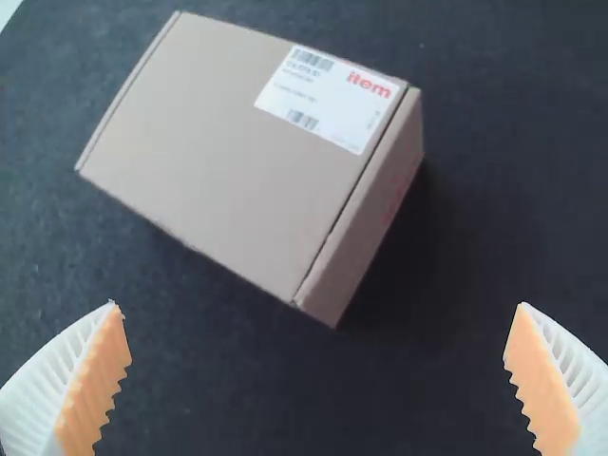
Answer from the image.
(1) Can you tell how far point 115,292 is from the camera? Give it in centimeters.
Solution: Close to 36.9 centimeters.
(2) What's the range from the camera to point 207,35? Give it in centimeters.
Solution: The camera is 29.6 centimeters from point 207,35.
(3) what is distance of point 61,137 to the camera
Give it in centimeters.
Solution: I'd say 42.6 centimeters.
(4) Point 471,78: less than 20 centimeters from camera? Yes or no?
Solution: no
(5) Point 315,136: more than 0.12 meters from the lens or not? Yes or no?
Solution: yes
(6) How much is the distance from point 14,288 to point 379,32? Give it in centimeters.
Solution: Close to 38.0 centimeters.
